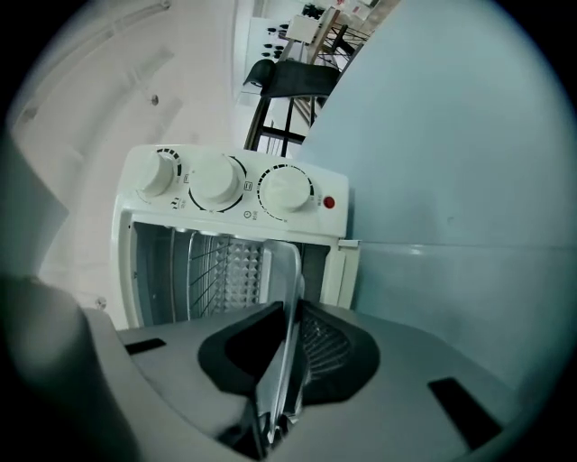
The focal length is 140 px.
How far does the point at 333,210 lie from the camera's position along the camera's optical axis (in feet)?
0.437

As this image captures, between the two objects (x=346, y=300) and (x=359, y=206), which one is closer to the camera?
(x=346, y=300)

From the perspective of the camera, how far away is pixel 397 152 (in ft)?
0.337

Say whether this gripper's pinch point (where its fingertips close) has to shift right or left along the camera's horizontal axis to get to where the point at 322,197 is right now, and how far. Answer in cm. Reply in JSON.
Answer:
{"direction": "right", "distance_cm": 3.7}

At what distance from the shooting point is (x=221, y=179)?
0.091m

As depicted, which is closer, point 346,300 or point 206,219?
point 206,219

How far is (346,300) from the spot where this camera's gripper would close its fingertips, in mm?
68

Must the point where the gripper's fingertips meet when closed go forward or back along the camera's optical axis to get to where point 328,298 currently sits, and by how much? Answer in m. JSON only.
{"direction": "forward", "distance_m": 0.032}

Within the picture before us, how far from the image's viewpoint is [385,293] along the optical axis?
0.341 ft

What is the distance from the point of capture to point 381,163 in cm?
12.3

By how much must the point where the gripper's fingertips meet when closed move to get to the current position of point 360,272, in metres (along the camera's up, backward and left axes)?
(0.011, -0.033, -0.083)

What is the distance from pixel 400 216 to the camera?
100mm

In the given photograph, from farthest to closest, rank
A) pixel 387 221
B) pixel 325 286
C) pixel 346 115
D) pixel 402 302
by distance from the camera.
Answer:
pixel 346 115, pixel 325 286, pixel 387 221, pixel 402 302

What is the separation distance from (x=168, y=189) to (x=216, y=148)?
0.188ft

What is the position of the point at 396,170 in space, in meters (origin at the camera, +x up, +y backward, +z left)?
(0.063, -0.105, -0.101)

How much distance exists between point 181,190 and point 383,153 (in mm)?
204

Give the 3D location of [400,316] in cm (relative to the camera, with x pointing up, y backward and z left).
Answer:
(-6.6, -8.3, -8.9)

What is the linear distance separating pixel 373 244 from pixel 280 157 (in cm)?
12.6

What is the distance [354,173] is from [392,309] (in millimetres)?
167

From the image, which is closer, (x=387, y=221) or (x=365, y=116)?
(x=387, y=221)

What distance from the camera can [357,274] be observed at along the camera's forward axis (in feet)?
0.471

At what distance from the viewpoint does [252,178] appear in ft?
0.365

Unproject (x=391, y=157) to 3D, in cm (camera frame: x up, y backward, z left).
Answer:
(7.9, -11.0, -10.2)

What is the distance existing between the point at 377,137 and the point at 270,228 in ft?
0.544

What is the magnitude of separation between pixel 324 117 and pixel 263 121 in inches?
26.73

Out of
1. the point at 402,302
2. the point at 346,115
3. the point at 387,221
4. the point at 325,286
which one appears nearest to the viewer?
the point at 402,302

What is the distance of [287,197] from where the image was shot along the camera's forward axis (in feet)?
0.368
